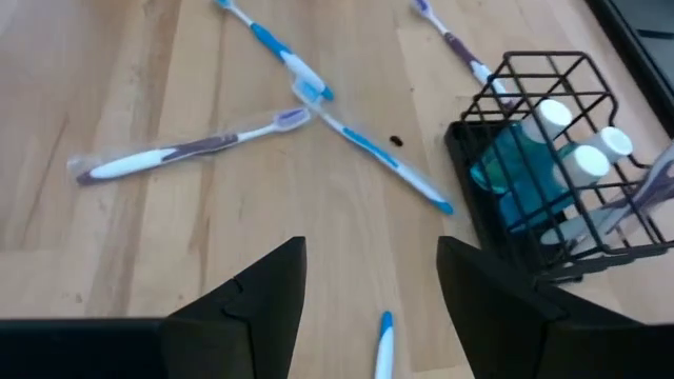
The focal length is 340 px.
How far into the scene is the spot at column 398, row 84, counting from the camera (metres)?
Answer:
around 0.351 m
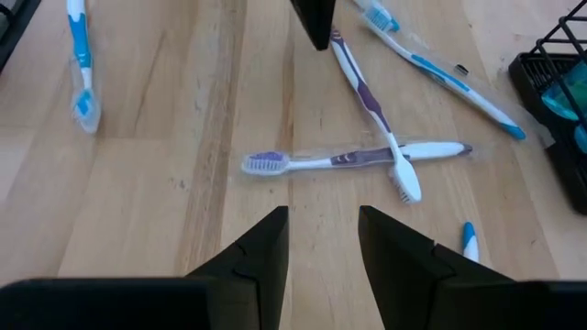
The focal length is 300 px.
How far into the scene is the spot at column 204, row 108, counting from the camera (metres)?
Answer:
around 0.236 m
